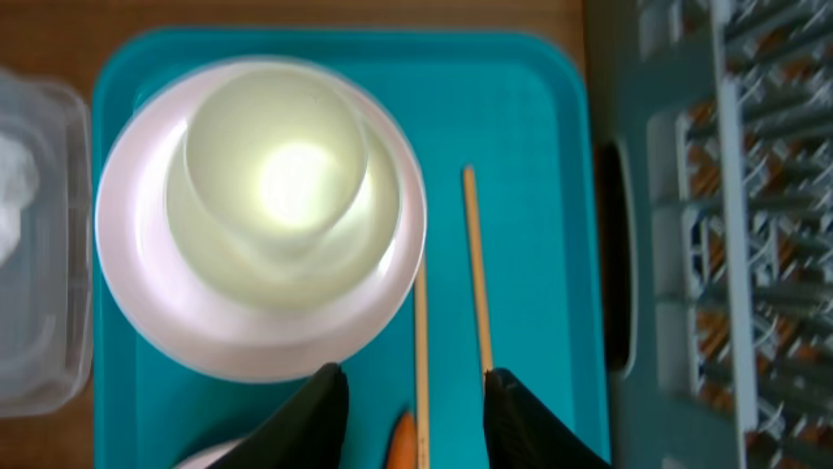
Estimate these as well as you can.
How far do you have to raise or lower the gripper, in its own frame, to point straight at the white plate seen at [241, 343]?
down by 3.8 inches
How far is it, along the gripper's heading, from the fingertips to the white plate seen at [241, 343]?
~5.0 inches
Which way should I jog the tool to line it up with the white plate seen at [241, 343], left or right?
left
